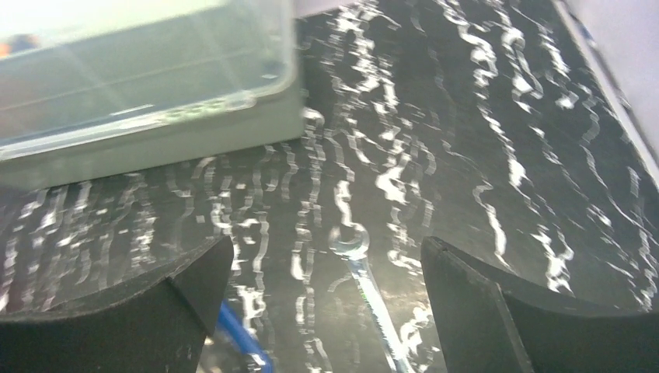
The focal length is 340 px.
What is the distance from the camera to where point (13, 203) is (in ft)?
1.507

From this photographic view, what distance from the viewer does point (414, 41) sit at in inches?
17.01

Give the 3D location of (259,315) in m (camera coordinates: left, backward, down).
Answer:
(0.071, -0.334, 0.125)

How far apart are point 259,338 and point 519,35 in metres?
0.453

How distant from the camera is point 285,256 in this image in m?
0.353

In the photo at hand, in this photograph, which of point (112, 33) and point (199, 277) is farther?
point (112, 33)

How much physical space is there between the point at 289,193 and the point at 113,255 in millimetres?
223

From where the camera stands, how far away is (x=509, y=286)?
0.084 m

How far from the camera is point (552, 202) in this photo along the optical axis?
1.054 ft

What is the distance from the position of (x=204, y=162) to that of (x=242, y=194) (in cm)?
7.3

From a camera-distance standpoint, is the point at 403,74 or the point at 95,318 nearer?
the point at 95,318

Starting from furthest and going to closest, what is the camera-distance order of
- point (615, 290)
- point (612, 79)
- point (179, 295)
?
point (612, 79), point (615, 290), point (179, 295)

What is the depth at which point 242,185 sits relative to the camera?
39.7cm

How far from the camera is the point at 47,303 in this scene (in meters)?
0.388

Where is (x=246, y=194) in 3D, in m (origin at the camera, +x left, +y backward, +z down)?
(0.097, -0.392, 0.005)

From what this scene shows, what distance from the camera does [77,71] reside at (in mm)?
273

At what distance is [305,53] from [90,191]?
34.1cm

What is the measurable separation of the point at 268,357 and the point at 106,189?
30.6 cm

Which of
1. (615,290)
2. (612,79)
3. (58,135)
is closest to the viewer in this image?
(615,290)

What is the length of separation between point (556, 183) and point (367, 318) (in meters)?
0.227

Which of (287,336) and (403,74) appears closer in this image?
(287,336)

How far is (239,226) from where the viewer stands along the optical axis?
1.237 ft

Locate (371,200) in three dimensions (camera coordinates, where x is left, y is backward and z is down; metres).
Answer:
(-0.044, -0.358, 0.012)
